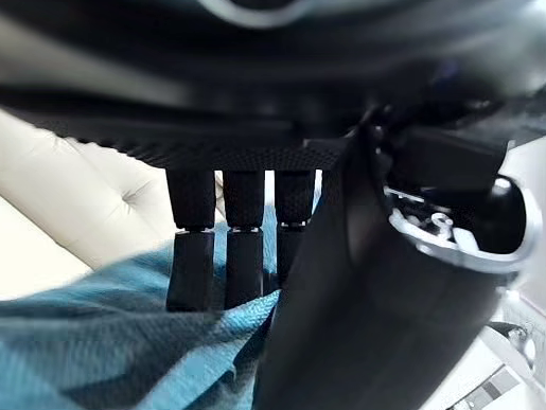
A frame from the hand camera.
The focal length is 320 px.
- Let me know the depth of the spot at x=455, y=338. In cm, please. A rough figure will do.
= 6
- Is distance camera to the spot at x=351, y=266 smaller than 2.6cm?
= no
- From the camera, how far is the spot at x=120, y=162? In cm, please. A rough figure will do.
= 73
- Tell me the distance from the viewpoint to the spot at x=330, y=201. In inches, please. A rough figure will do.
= 3
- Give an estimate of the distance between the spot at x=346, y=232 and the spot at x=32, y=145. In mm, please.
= 731
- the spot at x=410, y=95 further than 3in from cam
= no
